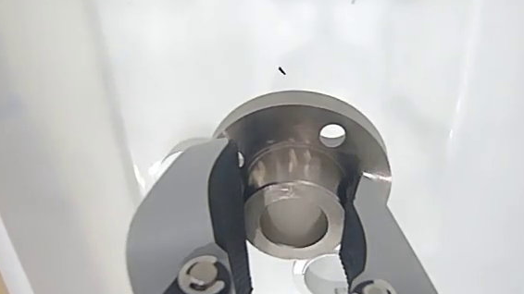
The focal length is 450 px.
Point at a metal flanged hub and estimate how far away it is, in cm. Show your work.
Pixel: (300, 143)
Edge pixels: (286, 92), (333, 250)
Apparent span = √((333 − 286)² + (250 − 92)²) = 165 px
Physical span ≈ 4.9 cm
Depth = focal length × physical span / apparent span = 450 × 4.9 / 165 = 13.4 cm
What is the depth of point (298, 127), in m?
0.127
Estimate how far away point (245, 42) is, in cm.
20.7
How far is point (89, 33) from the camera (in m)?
0.214
